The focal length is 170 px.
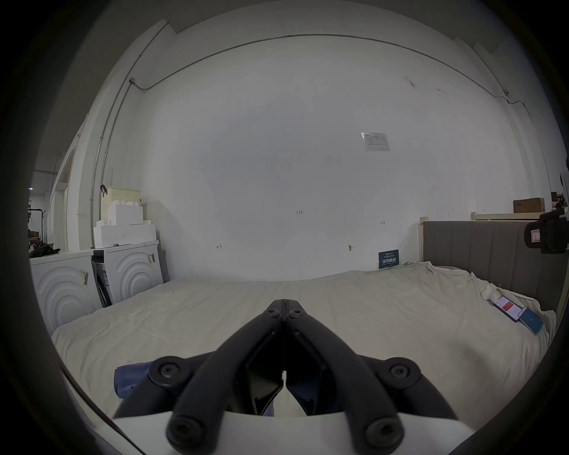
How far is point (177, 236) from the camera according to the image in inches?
51.03

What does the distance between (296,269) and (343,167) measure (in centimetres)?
81.4

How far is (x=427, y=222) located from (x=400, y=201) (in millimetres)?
269

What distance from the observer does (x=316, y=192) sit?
45.37 inches

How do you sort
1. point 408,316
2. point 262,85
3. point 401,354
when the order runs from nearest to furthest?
point 401,354 → point 408,316 → point 262,85

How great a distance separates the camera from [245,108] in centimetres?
119.3

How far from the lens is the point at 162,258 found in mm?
1330

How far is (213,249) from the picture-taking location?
49.24 inches

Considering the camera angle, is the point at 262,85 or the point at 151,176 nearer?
the point at 262,85

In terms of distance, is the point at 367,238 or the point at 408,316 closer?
the point at 408,316

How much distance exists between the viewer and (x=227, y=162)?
1221mm

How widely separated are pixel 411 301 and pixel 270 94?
1.74m

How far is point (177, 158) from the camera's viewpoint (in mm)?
1281

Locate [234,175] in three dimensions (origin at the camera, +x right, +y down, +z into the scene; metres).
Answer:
(-0.389, -0.405, 1.217)

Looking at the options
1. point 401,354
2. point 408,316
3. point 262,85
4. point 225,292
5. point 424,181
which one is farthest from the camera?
point 262,85

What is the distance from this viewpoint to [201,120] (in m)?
1.24

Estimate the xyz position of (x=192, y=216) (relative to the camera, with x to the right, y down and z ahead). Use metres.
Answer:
(-0.772, -0.092, 1.270)

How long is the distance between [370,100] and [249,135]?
110.9cm

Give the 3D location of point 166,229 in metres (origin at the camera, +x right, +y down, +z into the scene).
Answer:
(-1.095, 0.016, 1.312)

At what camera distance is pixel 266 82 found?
3.831 ft

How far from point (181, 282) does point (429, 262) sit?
5.813ft

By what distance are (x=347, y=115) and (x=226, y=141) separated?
101.1 cm

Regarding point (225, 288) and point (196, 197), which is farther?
point (196, 197)
